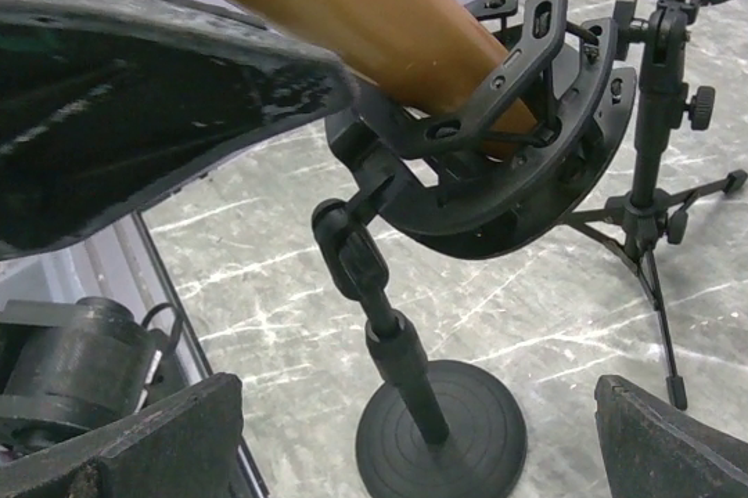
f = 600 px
Query: How far does the hand need to go straight ahead to be even with the tripod stand at (x=650, y=210)? A rough figure will do.
Result: approx. 21 centimeters
Query: Approach-axis distance from fingertips to the round-based stand at (x=438, y=486), please. A rough figure will do.
Result: approx. 7 centimeters
Query: how far is the tripod stand at (x=650, y=210) off the gripper centerline, left or right? A rough figure will do.
Result: 14 centimeters right
